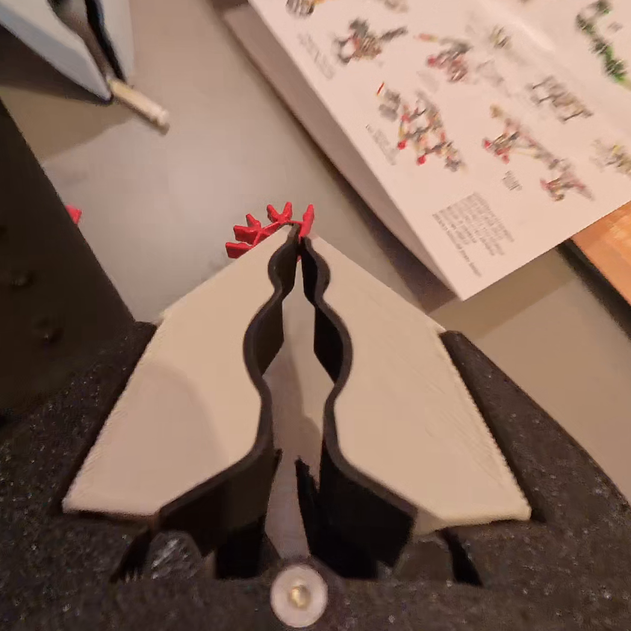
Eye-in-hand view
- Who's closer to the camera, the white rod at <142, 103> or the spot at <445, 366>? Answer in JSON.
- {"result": "spot at <445, 366>"}
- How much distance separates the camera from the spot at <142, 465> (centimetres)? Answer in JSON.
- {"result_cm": 7.0}
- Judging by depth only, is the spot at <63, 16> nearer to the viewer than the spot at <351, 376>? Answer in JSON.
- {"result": false}
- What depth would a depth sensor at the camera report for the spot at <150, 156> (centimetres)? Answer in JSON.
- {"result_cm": 20.1}
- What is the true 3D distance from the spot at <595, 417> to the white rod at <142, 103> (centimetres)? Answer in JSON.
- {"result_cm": 22.9}
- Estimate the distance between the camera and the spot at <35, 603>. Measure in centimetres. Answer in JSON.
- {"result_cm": 5.5}
